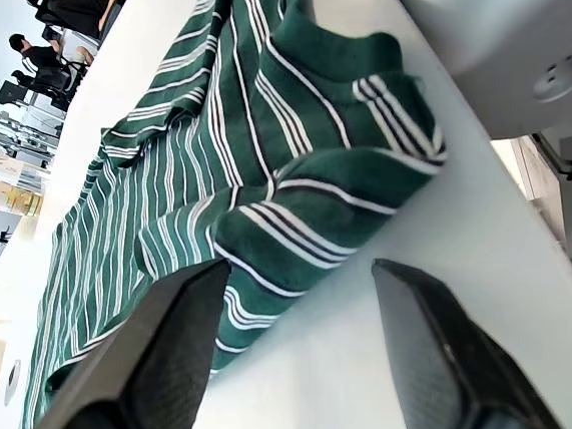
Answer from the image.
How far does the camera sit from the surface at (450, 99)? (in cm)
Answer:
10.3 cm
How far does the camera sit from the surface at (193, 210)? (in cm)
Answer:
15.3 cm
How far does the camera sit from the surface at (424, 115)? (in cm)
Answer:
9.4 cm
How far does the camera sit from the surface at (297, 363)? (in cm)
Answer:
11.4 cm
How far does the camera sit from the surface at (243, 8)? (in cm)
Answer:
21.8 cm
How far does the camera sit from the surface at (210, 359)? (in cm)
Answer:
8.3 cm
Depth of the surface at (329, 312) from the viewer? (in cm)
Answer:
11.1 cm
What's the straight distance from the surface at (329, 312) over to the surface at (193, 210)? (in cm)
Answer:
8.4 cm
